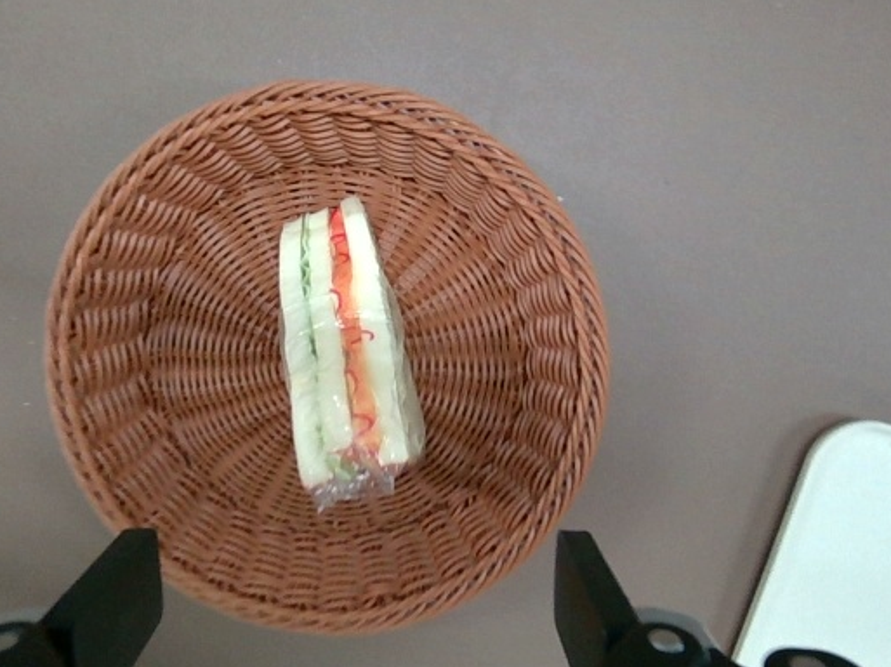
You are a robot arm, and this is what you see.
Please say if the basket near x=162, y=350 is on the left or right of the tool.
That's left.
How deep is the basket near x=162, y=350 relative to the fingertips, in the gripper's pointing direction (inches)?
About 9.1 inches.
